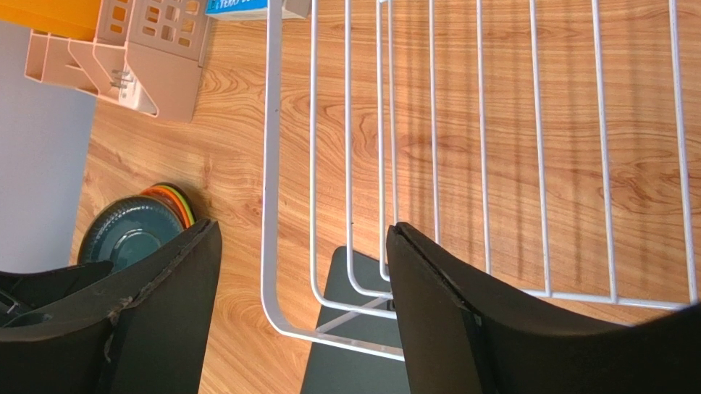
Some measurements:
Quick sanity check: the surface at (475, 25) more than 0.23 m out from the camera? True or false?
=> True.
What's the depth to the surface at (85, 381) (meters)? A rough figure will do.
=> The surface at (85, 381) appears at a camera distance of 0.06 m.
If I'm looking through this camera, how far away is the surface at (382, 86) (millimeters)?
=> Looking through the camera, the surface at (382, 86) is about 321 mm away.
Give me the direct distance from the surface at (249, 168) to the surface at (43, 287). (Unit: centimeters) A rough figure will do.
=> The straight-line distance between the surface at (249, 168) and the surface at (43, 287) is 22 cm.
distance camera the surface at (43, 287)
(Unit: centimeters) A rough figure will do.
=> The surface at (43, 287) sits 41 cm from the camera.
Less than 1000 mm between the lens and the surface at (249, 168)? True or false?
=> True.
